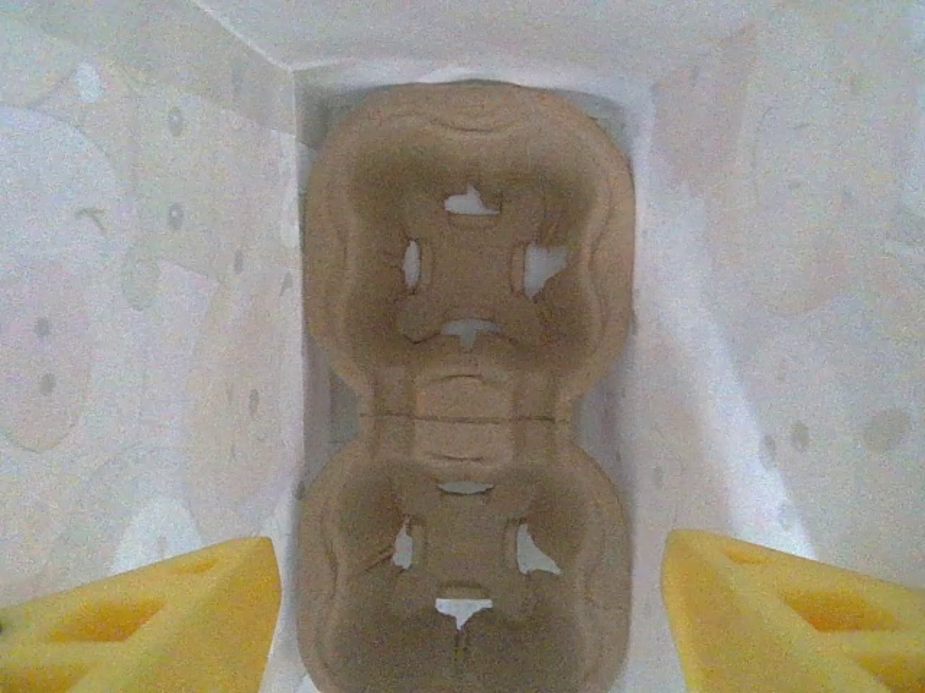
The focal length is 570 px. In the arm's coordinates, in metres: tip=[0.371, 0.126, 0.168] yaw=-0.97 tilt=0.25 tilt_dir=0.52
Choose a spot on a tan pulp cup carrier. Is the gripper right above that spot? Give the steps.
Tan pulp cup carrier: pixel (451, 412)
Going straight down, the gripper lands at: (462, 404)
Gap right in the image ≈ -0.003 m
Gap up in the image ≈ -0.003 m
Image right, in the arm's axes = (cos(yaw), sin(yaw)) = (cos(-0.97), sin(-0.97)) = (0.565, -0.825)
Image up, in the arm's axes = (-sin(yaw), cos(yaw)) = (0.825, 0.565)
Move = gap right × image right + gap up × image up = -0.003 × (0.565, -0.825) + (-0.003) × (0.825, 0.565) = (-0.004, 0.001) m
Goal = tip + move = (0.371, 0.126) + (-0.004, 0.001) = (0.367, 0.127) m
Distance to move = √((-0.004)² + 0.001²) = 0.004 m
Lined up (within 0.02 m)? 0.004 < 0.02, so yes
